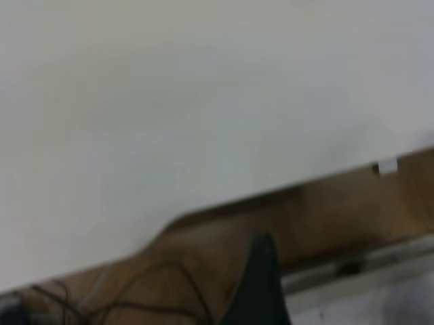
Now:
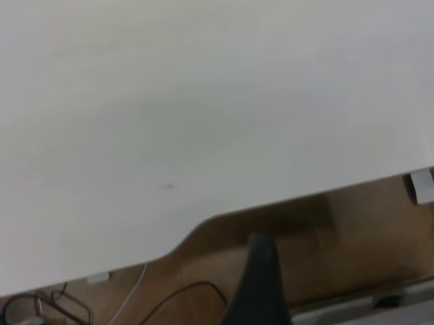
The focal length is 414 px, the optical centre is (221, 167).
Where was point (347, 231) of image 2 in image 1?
[313, 200]
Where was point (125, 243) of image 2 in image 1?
[96, 243]
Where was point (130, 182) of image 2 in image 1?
[99, 183]
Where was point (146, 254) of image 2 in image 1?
[117, 252]
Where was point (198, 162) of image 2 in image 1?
[165, 161]
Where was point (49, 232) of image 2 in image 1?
[22, 235]
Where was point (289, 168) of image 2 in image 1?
[251, 164]
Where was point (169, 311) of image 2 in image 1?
[145, 284]
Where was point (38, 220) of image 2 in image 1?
[9, 224]
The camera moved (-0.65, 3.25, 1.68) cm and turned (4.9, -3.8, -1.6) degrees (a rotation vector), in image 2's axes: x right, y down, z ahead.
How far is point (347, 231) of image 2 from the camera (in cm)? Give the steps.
In image 1: (313, 200)
Lens distortion: small
With the camera's turn undone = (313, 200) rotated by (-4.9, 3.8, 1.6) degrees = (342, 240)
Parallax in y = 240 - 231 = 9 px, too small to triangulate
Depth ≈ 120.1 cm
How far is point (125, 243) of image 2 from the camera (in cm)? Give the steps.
In image 1: (96, 243)
Lens distortion: small
With the camera's turn undone = (96, 243) rotated by (-4.9, 3.8, 1.6) degrees = (121, 275)
Parallax in y = 275 - 243 = 32 px
Pixels from centre = 275 - 167 = 108 px
Depth = (focal length * move down - pixels from centre * move ahead) / parallax = (414 * 3.25 - 108 * 1.68) / 32 = (1345.5 - 181.44) / 32 = 1164.06 / 32 = 36.4 cm
